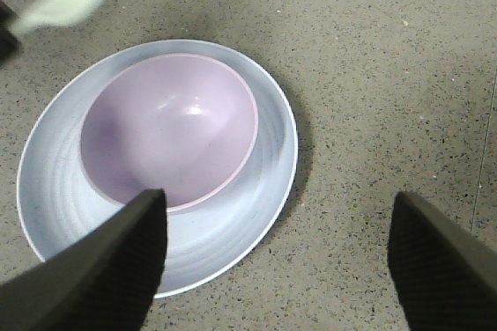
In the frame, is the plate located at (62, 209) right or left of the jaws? left
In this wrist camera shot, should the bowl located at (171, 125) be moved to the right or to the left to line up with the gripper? right
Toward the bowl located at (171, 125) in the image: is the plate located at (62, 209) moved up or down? up
